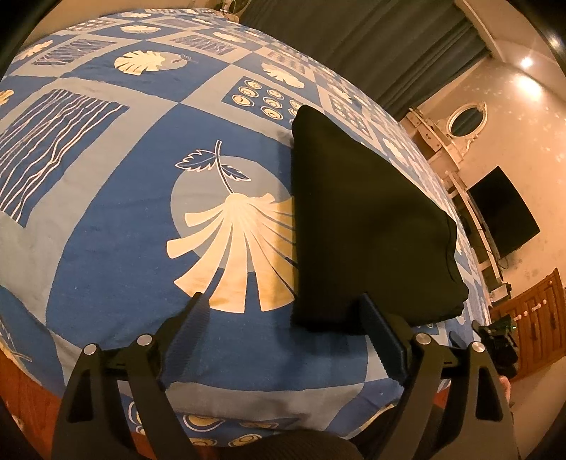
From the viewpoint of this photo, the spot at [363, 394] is 141mm away.
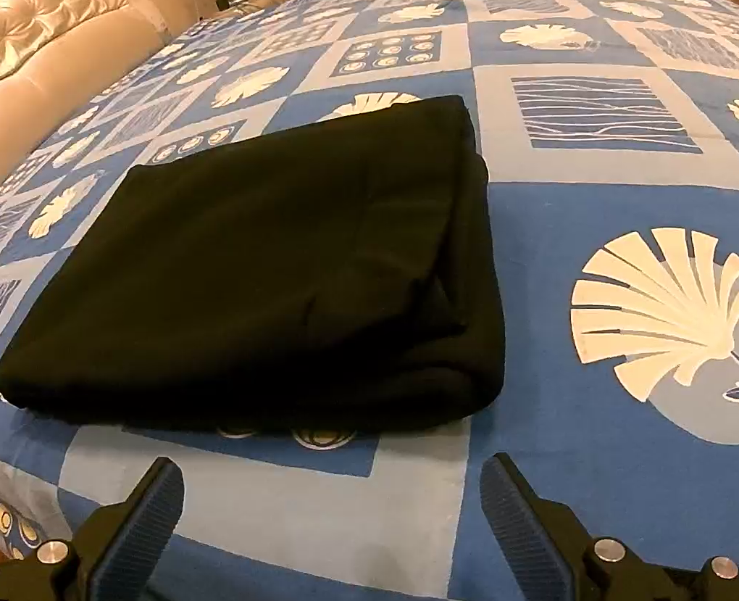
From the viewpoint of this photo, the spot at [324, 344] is 162mm away.
